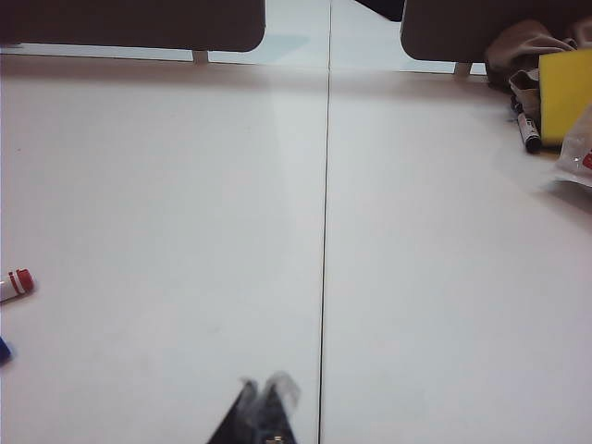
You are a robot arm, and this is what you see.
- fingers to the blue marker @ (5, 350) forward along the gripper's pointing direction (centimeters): 9.3
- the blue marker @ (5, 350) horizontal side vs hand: left
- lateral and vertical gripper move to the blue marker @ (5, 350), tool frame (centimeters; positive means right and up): [-15.5, -9.8]
